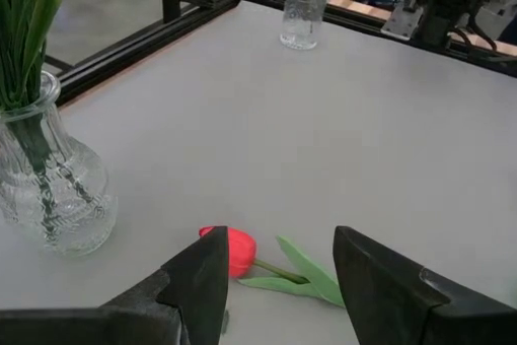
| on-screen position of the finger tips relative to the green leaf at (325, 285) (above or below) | above |
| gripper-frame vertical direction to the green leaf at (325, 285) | down |
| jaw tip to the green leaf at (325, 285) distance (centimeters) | 15 |
